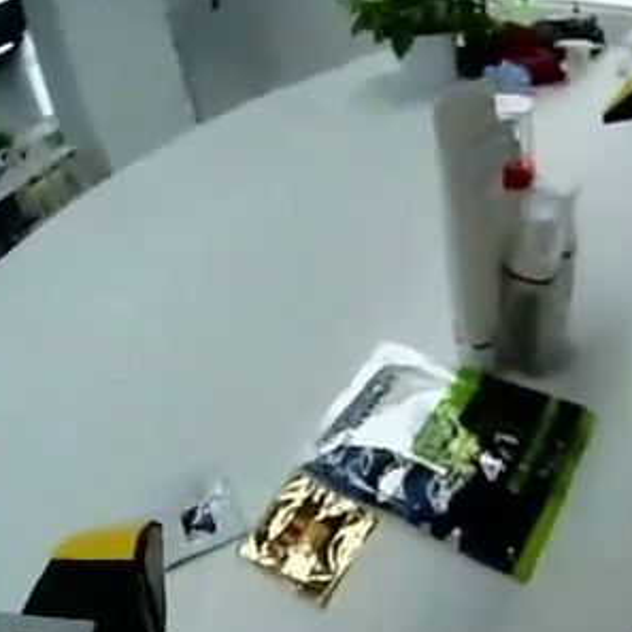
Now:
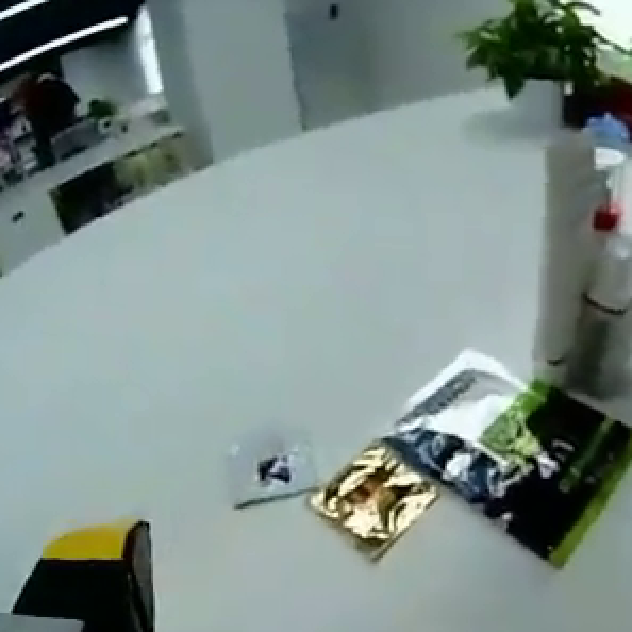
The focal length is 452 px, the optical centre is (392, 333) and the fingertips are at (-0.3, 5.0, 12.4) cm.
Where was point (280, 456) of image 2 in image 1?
[202, 504]
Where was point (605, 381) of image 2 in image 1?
[541, 357]
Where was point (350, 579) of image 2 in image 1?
[298, 631]
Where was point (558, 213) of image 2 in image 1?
[459, 172]
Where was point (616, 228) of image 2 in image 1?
[530, 185]
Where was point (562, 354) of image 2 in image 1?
[488, 337]
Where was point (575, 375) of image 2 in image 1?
[506, 356]
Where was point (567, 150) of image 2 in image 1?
[459, 100]
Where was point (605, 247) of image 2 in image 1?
[520, 209]
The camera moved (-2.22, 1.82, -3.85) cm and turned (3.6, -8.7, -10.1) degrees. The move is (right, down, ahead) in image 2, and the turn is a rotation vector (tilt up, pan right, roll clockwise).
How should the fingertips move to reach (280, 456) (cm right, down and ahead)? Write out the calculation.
In image 1: (202, 504)
Lens distortion: too large to triangulate
Estimated depth ≈ 30.5 cm
Right of the camera ≈ -7.9 cm
Down from the camera ≈ 8.7 cm
Offset = (right, down, depth) − fingertips = (-7.9, 8.7, 30.5) − (-0.3, 5.0, 12.4) = (-7.6, 3.7, 18.1) cm
Would the fingertips close on that exact spot? no
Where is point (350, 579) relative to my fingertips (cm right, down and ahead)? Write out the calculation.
In image 1: (298, 631)
Lens distortion: too large to triangulate
Estimated depth ≈ 22.8 cm
Right of the camera ≈ -2.4 cm
Down from the camera ≈ 14.0 cm
Offset = (right, down, depth) − fingertips = (-2.4, 14.0, 22.8) − (-0.3, 5.0, 12.4) = (-2.1, 9.0, 10.4) cm
Would the fingertips close on that exact spot? no
